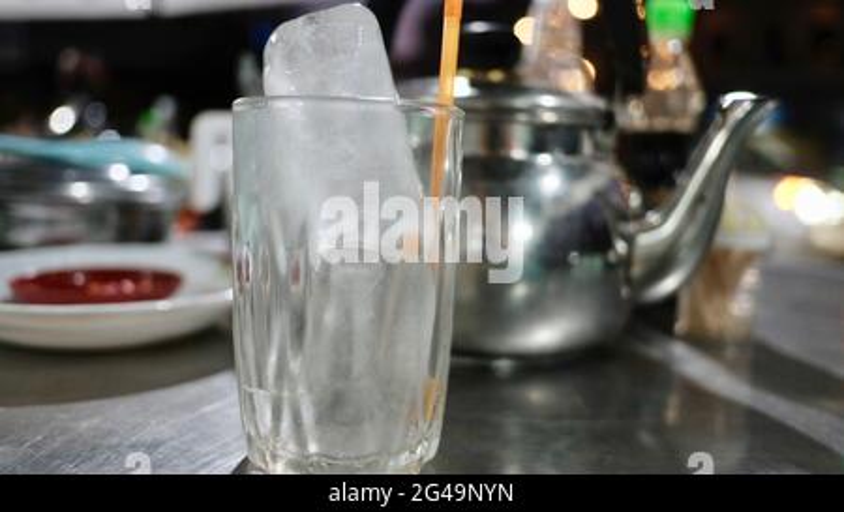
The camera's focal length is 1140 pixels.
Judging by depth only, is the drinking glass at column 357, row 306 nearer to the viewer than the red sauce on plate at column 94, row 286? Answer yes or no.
Yes.
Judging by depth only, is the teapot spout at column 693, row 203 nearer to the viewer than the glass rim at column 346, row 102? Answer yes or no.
No.
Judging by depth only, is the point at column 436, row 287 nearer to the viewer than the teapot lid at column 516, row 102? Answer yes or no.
Yes.
